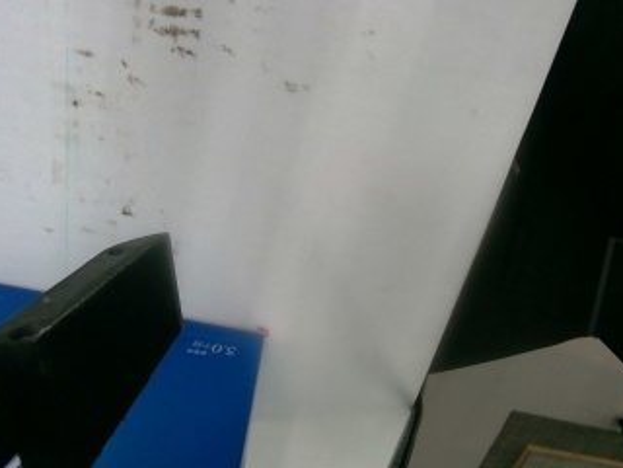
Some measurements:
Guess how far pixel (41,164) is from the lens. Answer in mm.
about 295 mm

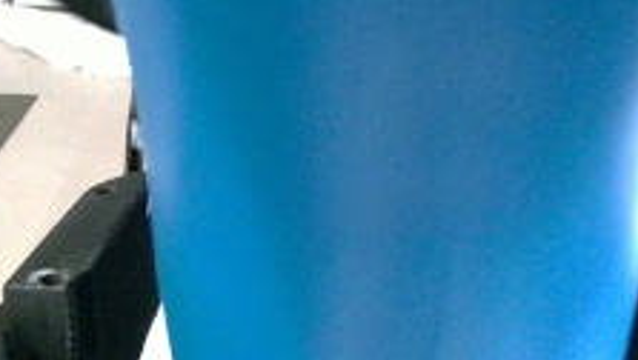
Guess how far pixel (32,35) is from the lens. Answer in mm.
about 1782 mm

